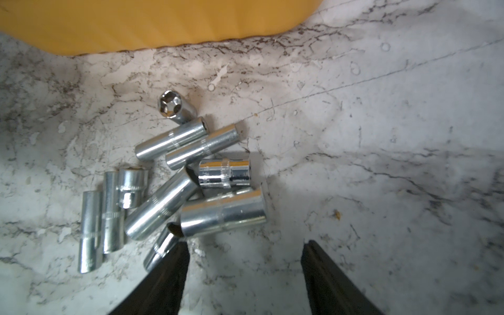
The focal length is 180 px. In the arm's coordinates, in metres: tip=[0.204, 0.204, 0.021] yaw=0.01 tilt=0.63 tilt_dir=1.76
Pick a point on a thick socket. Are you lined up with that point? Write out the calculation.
Thick socket: pixel (224, 215)
Going straight down, the gripper lands at: (249, 246)
Error right in the image ≈ -0.012 m
Error up in the image ≈ 0.018 m
Image right, in the arm's axes = (cos(yaw), sin(yaw)) = (cos(0.01), sin(0.01)) = (1.000, 0.010)
Image up, in the arm's axes = (-sin(yaw), cos(yaw)) = (-0.010, 1.000)
Move = error right × image right + error up × image up = -0.012 × (1.000, 0.010) + 0.018 × (-0.010, 1.000) = (-0.012, 0.018) m
New position = tip + move = (0.204, 0.204) + (-0.012, 0.018) = (0.192, 0.222) m
Length of the move = √((-0.012)² + 0.018²) = 0.022 m
Lined up (within 0.02 m)? 0.022 ≥ 0.02, so no
